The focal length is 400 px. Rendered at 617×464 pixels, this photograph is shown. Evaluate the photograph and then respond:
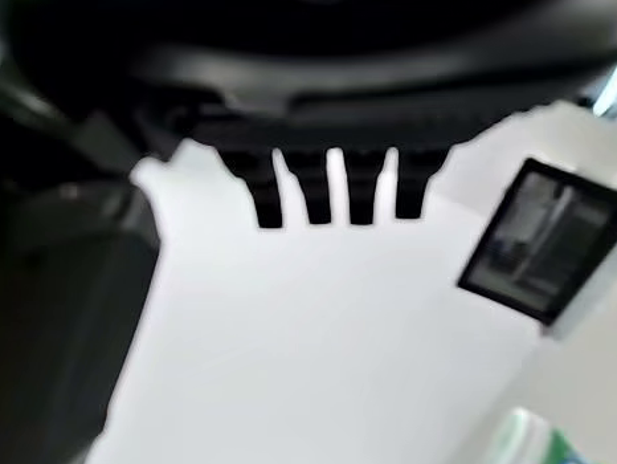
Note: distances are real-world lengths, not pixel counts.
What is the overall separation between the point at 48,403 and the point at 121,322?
15 millimetres

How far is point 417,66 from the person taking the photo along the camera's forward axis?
55mm

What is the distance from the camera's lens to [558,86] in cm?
5.7

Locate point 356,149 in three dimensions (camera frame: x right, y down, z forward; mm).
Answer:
(10, -17, 80)

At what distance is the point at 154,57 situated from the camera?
5.6cm

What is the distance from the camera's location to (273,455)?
2.775 ft

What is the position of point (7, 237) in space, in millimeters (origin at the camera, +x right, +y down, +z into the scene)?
(-37, 1, 54)

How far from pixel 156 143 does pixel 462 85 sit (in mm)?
52

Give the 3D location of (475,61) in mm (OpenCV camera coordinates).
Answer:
(23, -24, 54)

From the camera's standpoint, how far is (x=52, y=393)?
0.212 feet

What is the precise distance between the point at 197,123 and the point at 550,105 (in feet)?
0.192

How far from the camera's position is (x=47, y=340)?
61 millimetres

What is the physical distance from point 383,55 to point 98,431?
0.081 metres

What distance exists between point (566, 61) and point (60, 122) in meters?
0.073

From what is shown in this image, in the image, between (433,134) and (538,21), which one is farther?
(433,134)

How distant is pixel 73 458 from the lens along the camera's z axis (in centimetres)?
7.4

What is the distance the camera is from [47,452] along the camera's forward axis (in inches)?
2.72

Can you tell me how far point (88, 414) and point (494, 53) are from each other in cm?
8.6

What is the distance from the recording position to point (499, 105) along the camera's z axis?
0.201ft

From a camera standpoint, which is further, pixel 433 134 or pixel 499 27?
pixel 433 134
